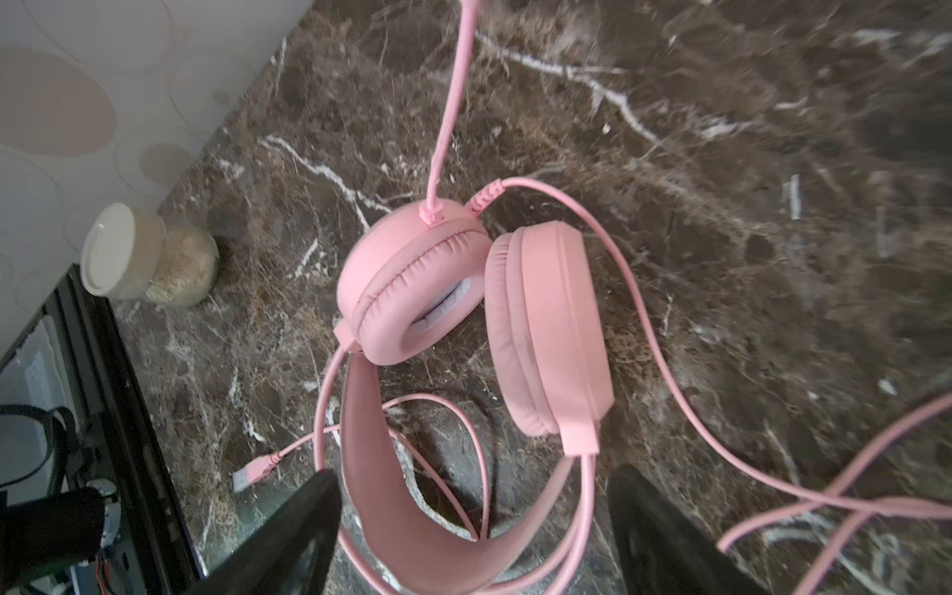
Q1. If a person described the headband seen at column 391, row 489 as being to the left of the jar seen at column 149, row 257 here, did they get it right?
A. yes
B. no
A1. B.

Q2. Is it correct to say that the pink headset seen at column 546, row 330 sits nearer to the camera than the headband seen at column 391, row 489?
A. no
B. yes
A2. B.

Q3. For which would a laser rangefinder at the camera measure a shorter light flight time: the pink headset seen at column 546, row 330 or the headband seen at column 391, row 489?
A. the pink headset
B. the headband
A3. A.

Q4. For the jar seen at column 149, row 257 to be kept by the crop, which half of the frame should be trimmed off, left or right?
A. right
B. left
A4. A.

